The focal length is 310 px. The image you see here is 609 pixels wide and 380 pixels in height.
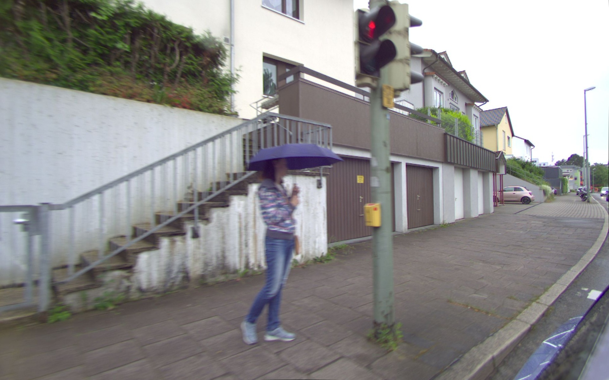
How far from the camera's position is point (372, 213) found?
29.9 ft

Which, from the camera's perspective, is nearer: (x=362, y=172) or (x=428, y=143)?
(x=362, y=172)

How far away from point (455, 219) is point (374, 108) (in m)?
11.4

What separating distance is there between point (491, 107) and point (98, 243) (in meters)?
49.6

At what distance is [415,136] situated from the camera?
10404mm

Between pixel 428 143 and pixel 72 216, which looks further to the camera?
pixel 428 143

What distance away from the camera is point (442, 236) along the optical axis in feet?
28.5

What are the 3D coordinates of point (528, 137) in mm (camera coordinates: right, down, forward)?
(39575, -8118, 54727)

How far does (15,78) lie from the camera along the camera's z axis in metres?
4.14

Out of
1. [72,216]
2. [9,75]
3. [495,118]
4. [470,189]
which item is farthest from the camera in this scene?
[495,118]

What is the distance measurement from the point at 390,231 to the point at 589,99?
31658mm

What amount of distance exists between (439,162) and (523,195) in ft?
65.3

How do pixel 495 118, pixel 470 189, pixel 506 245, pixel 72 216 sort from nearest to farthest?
pixel 72 216
pixel 506 245
pixel 470 189
pixel 495 118

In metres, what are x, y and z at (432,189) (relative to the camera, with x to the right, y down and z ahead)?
(5.10, 0.10, 12.12)

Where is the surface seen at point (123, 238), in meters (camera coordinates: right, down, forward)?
(-2.55, 0.73, 4.55)

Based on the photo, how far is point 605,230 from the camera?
33.7 ft

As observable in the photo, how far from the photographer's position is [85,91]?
483 cm

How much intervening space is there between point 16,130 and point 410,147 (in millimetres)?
9416

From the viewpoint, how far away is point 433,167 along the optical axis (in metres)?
12.1

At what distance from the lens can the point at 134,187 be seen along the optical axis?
4253 millimetres

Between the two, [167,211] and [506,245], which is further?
[506,245]

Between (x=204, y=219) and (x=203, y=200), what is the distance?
0.26 m

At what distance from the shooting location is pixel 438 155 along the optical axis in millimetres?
11566
